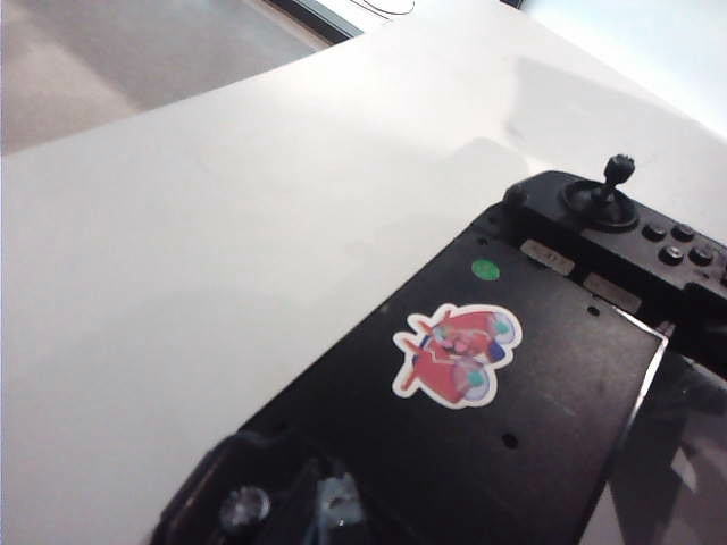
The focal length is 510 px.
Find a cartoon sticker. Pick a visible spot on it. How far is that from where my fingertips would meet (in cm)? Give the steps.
Where the fingertips would meet: at (323, 480), depth ≈ 9.5 cm
Cartoon sticker: at (456, 349), depth ≈ 15.8 cm
Ahead = object depth − fingertip depth = 15.8 − 9.5 = 6.3 cm
Right of the fingertips ≈ 3.5 cm
Down from the fingertips ≈ -1.5 cm
Straight-line distance = √(ahead² + right² + down²) = √(6.3² + 3.5² + (-1.5)²) = 7.4 cm
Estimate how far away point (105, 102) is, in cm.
127.4
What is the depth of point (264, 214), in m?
0.21
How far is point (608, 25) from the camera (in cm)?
115.6
